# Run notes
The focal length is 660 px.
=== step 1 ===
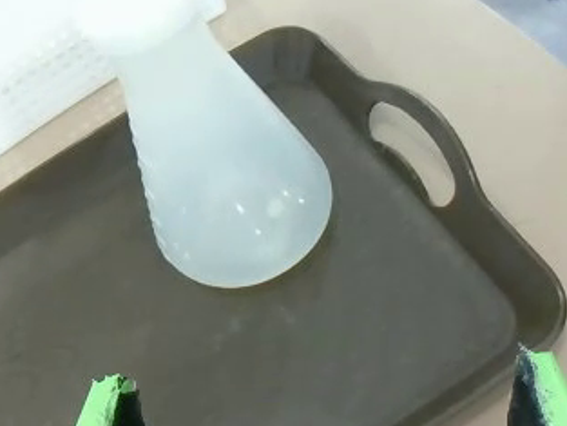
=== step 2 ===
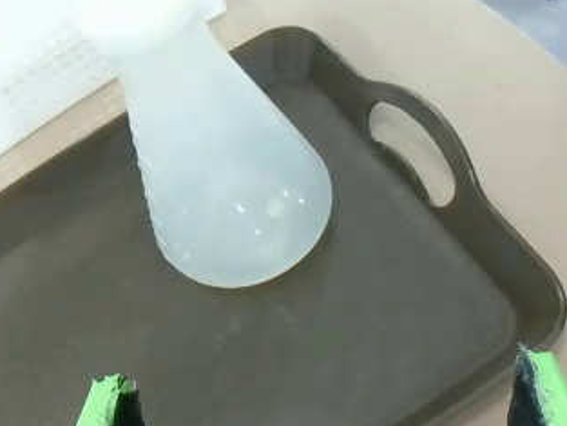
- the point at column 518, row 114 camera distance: 0.394 m
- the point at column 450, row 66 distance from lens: 0.432 m
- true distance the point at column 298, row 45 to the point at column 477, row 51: 0.124 m
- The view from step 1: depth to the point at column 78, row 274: 0.405 m
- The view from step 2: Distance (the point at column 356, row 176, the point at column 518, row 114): 0.112 m
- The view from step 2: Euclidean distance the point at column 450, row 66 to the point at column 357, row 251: 0.157 m
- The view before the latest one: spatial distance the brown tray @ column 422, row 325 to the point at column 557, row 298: 0.071 m
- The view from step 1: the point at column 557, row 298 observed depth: 0.297 m
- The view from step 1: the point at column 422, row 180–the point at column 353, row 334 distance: 0.102 m
